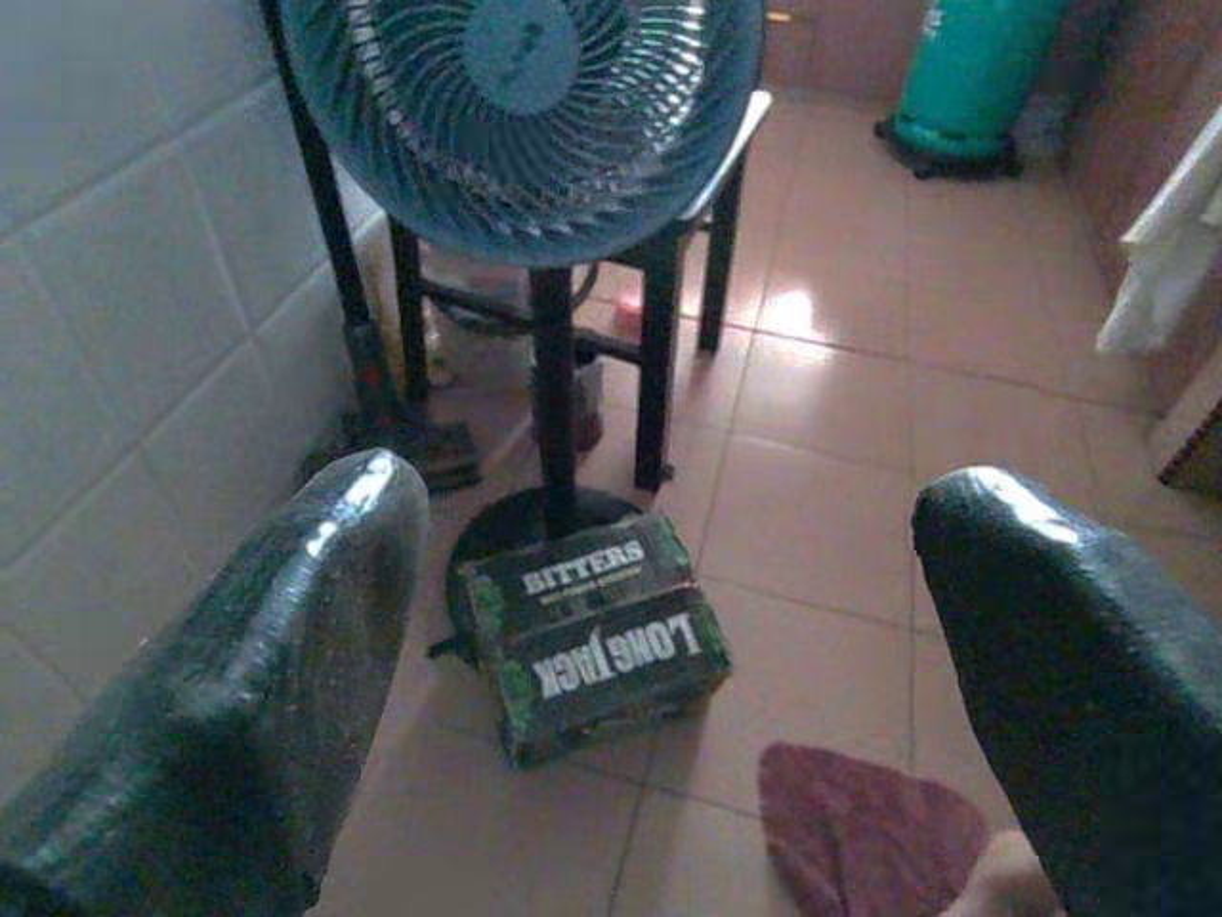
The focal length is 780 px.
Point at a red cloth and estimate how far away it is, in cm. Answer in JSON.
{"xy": [871, 830], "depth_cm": 72.3}
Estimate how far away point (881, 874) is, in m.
0.70
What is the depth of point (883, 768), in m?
0.76
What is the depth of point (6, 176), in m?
0.54
